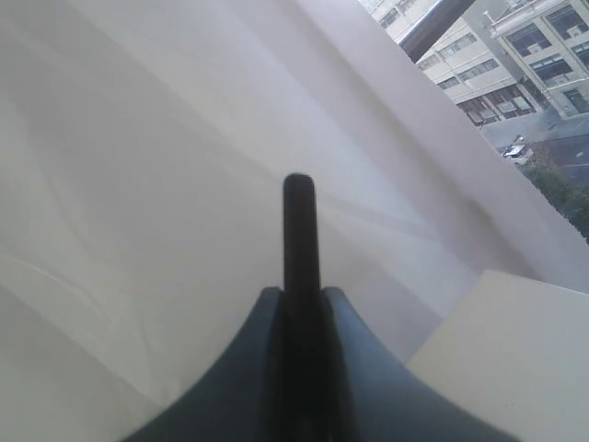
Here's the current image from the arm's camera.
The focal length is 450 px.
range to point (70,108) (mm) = 414
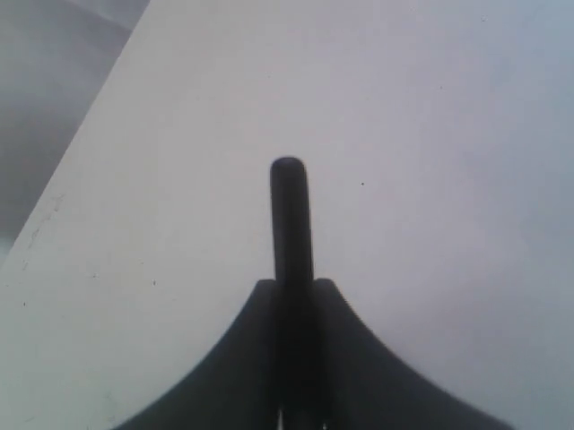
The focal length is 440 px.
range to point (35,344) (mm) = 376
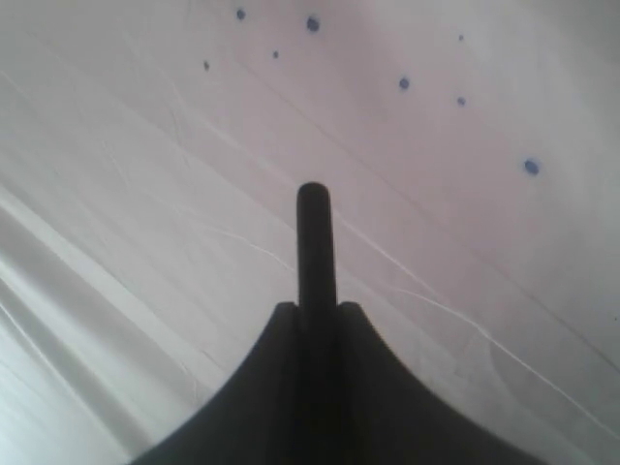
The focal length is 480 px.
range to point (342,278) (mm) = 450
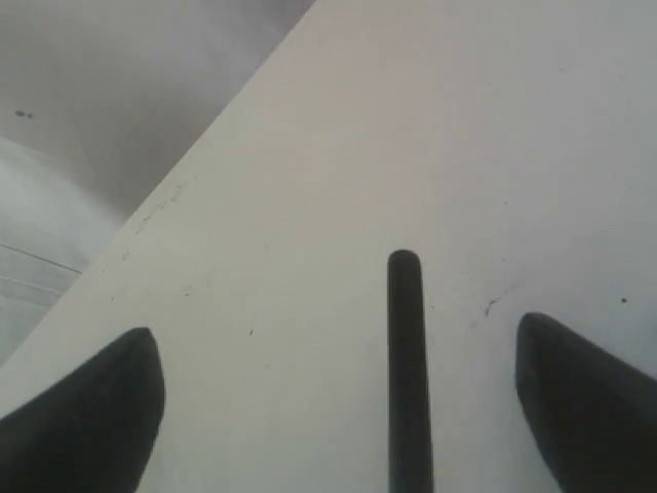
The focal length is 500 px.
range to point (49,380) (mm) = 414
